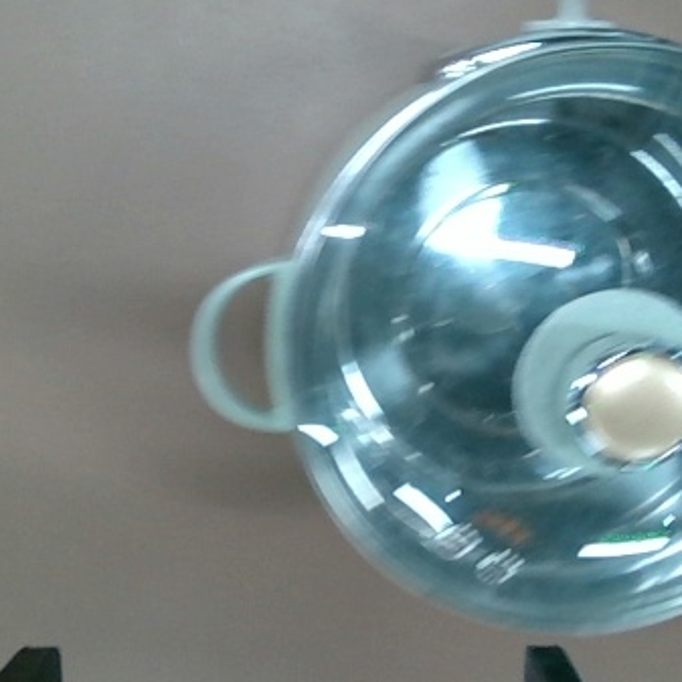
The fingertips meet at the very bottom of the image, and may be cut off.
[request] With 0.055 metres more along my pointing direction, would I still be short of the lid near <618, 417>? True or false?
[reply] true
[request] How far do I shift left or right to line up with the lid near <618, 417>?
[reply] 4.0 inches right
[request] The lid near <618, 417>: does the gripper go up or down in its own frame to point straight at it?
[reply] up
